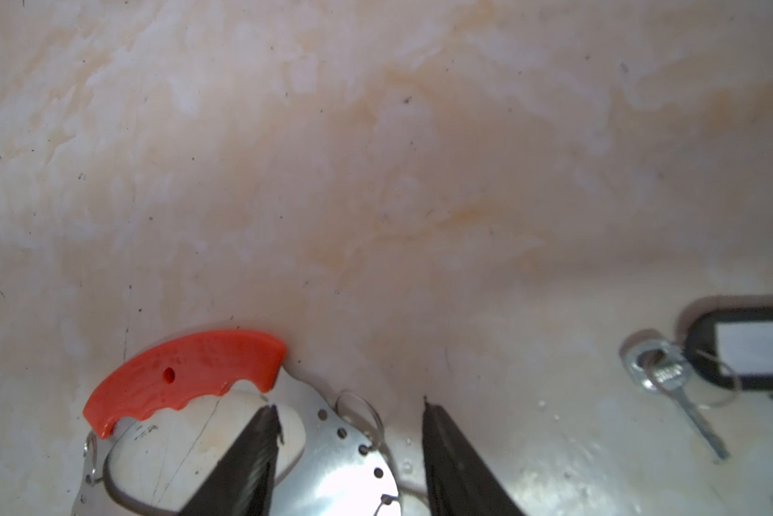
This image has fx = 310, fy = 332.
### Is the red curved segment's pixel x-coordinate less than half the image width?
Yes

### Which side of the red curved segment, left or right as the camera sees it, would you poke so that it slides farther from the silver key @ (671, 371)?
Right

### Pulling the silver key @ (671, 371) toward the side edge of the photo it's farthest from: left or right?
Left

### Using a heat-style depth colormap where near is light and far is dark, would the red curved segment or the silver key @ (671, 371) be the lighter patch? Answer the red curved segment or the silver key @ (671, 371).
The silver key

